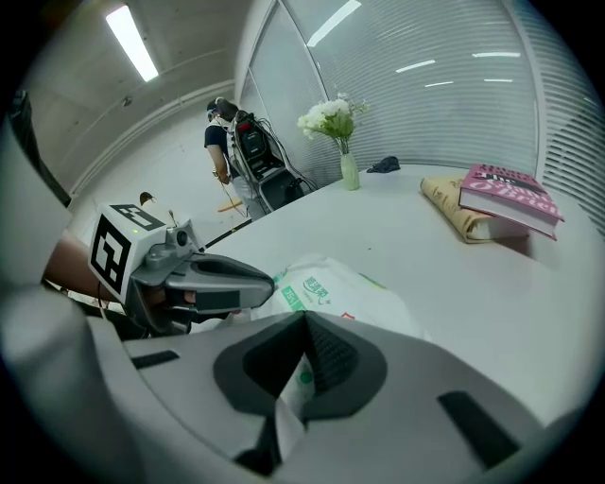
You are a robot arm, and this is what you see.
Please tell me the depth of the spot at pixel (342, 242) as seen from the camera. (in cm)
26.0 centimeters.

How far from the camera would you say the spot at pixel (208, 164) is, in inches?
95.1 inches.

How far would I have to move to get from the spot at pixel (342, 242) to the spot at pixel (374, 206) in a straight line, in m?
0.158 meters.

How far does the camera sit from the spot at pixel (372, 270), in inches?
7.2 inches.

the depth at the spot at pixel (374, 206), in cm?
33.4 centimeters.

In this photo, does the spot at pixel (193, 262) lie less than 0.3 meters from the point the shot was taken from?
Yes.

